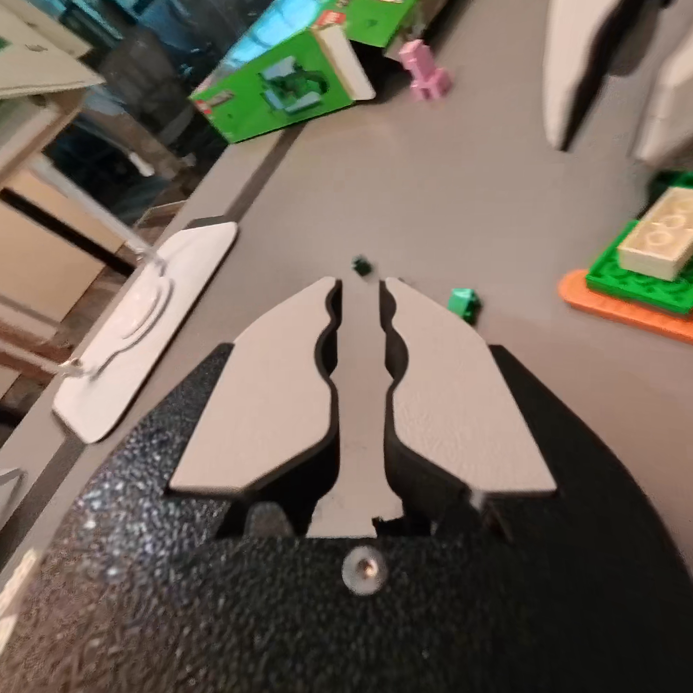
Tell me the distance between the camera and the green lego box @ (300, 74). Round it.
35 cm
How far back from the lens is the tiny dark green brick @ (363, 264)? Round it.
22 cm
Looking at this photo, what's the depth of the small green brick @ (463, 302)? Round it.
16 cm
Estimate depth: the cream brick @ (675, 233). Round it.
11 cm
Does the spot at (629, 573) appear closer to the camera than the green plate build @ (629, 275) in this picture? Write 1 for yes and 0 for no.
1
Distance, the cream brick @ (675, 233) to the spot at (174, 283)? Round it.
38 cm
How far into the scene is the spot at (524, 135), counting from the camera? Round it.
20 cm
